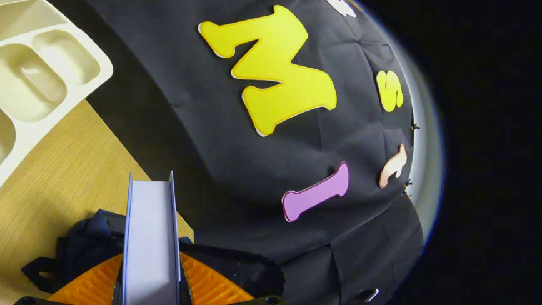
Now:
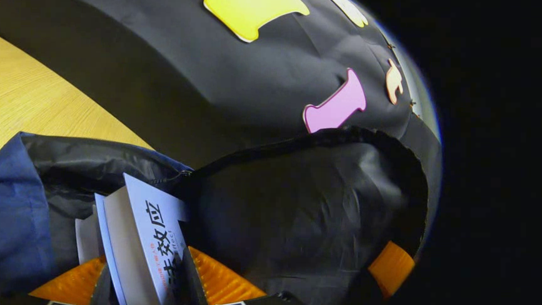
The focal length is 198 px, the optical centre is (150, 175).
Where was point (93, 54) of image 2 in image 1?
[140, 123]
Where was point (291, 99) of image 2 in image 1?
[279, 185]
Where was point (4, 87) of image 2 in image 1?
[72, 150]
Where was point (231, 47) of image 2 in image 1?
[247, 138]
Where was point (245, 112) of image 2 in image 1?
[238, 188]
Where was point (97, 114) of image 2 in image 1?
[131, 168]
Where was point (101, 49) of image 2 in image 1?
[148, 120]
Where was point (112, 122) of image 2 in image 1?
[140, 175]
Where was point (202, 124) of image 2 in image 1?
[203, 190]
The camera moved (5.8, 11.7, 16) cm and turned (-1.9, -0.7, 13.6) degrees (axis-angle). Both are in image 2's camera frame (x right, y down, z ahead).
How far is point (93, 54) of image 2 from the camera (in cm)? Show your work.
Same point in image 1: (140, 123)
Lens distortion: too large to triangulate
Depth by eye ≈ 31.1 cm
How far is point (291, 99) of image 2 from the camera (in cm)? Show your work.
Same point in image 1: (279, 185)
Lens distortion: too large to triangulate
Depth by eye ≈ 32.8 cm
